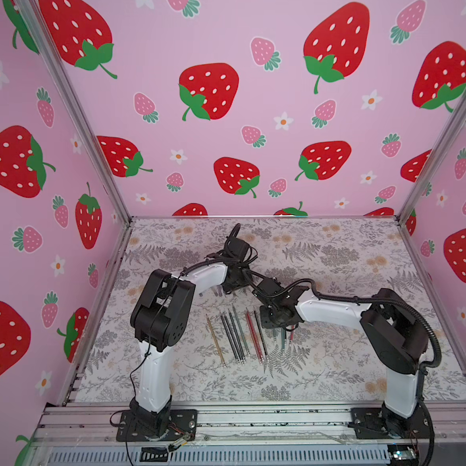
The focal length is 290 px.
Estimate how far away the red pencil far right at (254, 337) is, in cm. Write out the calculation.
True span ≈ 17.6 cm
Endpoints: (247, 310), (262, 364)
Span in pixels = sqrt((262 - 247)^2 + (364 - 310)^2) = 56 px
Depth = focal length * true span / span in pixels = 290 * 17.6 / 56 = 91.1 cm
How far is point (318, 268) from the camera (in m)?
1.084
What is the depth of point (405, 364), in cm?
49.0
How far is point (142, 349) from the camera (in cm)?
57.6
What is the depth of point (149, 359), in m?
0.579
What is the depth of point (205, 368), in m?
0.851
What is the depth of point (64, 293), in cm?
84.2
